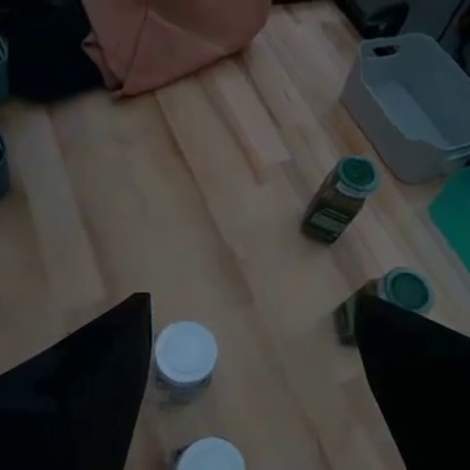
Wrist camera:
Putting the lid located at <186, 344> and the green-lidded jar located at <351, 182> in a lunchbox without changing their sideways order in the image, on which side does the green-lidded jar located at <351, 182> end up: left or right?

Right.

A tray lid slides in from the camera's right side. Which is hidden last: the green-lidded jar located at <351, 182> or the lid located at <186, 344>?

The lid.

